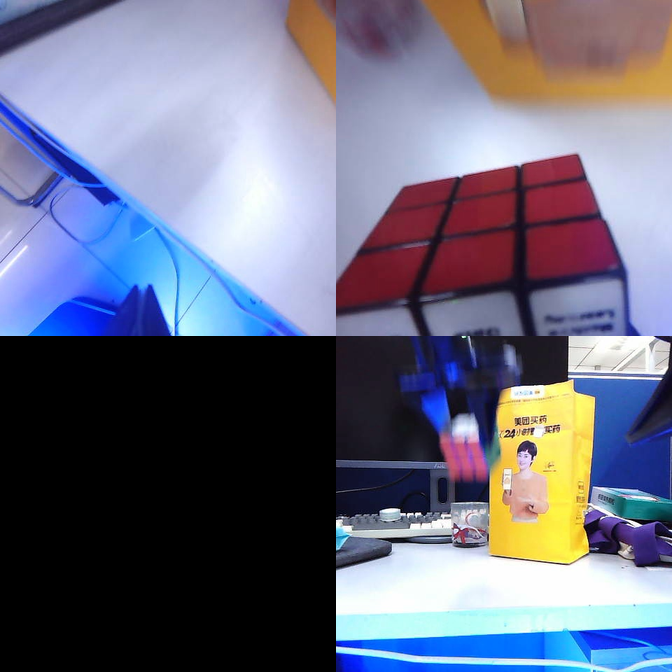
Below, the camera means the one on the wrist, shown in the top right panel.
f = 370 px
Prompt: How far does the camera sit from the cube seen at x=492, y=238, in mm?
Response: 86 millimeters

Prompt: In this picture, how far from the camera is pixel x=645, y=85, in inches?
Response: 9.7 inches

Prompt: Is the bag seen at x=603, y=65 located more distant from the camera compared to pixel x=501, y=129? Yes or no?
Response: no

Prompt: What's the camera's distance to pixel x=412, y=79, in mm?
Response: 322 millimeters

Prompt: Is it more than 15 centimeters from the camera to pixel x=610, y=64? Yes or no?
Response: yes

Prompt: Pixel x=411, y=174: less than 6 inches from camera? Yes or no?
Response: no

